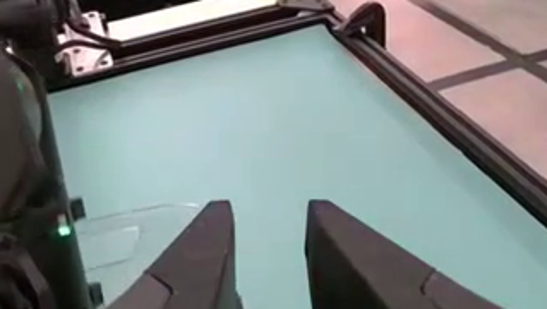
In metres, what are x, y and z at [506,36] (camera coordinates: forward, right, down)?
(2.479, 0.985, -0.504)

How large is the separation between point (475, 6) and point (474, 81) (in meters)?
0.712

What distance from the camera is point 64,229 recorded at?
0.690 feet

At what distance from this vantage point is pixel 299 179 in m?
0.503

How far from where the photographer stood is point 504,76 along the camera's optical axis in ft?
7.327

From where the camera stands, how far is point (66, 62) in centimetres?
66.7

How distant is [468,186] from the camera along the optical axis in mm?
482

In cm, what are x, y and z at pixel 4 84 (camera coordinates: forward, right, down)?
(13.7, -7.0, -1.8)

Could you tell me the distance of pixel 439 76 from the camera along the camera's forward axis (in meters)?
2.268

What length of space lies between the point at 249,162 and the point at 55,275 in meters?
0.328

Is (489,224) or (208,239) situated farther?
(489,224)

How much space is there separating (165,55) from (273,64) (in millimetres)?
137

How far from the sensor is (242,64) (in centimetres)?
67.6

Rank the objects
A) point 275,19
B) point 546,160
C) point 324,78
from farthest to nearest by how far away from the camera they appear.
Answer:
1. point 546,160
2. point 275,19
3. point 324,78

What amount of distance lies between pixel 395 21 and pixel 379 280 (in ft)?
9.010

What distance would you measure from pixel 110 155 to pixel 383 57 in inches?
12.52

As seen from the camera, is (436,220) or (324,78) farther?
(324,78)

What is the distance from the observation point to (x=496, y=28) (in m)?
2.544

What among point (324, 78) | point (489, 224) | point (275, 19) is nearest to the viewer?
point (489, 224)

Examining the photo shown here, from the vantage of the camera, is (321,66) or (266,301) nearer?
(266,301)

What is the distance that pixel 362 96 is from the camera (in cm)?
59.9

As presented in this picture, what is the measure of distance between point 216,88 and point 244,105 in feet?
0.171

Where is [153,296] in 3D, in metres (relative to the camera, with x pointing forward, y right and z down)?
(0.067, -0.015, 0.017)
